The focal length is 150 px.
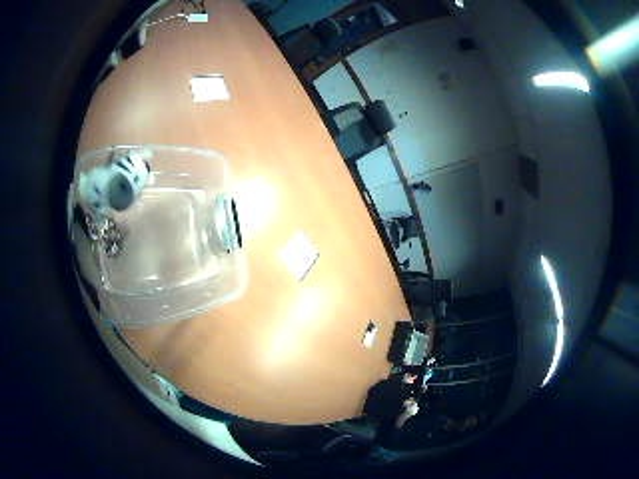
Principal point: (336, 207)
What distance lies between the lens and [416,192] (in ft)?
7.595

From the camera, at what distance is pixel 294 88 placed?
2.889ft

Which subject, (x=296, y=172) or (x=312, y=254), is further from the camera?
(x=296, y=172)

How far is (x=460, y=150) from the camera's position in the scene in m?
1.693

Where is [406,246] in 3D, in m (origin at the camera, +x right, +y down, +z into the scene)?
(1.396, 0.898, 2.702)

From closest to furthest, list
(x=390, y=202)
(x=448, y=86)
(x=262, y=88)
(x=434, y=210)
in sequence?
(x=262, y=88) → (x=448, y=86) → (x=434, y=210) → (x=390, y=202)

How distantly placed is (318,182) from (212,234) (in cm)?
59.1

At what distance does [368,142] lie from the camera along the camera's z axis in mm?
1979

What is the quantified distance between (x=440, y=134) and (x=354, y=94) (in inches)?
59.06

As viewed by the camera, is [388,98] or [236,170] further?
[388,98]

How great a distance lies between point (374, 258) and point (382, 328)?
0.577m

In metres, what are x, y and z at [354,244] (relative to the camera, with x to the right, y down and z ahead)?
(0.117, 0.275, 0.918)

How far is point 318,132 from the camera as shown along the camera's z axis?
3.171 ft

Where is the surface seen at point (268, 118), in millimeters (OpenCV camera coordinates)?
(-331, -405, 628)

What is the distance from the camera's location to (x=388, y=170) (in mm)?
2453

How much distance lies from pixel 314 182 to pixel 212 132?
1.731 feet

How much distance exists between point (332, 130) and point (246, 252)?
1.812 meters

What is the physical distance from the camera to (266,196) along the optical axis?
1.736ft

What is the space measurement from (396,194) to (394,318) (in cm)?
196.7

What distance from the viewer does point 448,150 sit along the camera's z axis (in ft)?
5.888

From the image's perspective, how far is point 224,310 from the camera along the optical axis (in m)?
0.292

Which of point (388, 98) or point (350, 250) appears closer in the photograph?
point (350, 250)

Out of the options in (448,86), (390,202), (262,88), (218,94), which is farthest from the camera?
(390,202)
